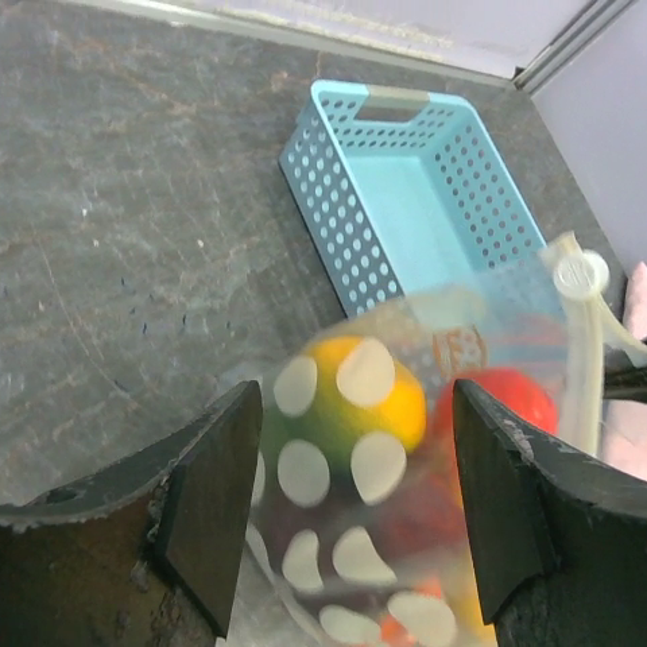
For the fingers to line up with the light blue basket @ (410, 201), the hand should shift 6 centimeters to the right.
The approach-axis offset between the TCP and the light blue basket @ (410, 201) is 37 centimeters.
